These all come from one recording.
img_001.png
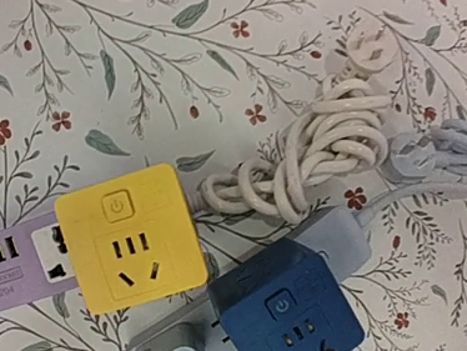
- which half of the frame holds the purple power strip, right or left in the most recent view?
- left
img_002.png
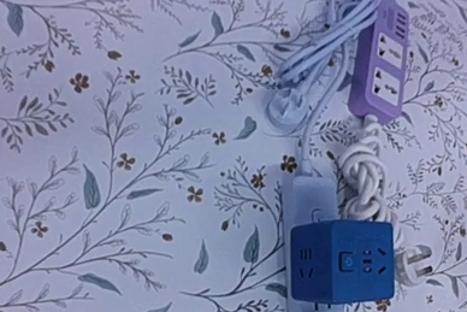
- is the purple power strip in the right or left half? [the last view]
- right
